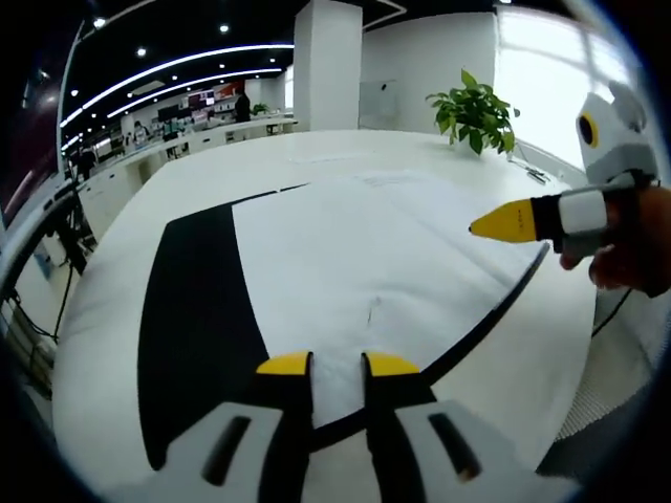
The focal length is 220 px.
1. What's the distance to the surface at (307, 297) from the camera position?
Approximately 15.8 cm
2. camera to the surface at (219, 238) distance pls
Approximately 22.5 cm
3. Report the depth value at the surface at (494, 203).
Approximately 32.1 cm
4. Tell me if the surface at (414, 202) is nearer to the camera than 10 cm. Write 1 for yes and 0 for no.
0
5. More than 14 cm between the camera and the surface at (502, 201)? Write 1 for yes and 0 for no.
1
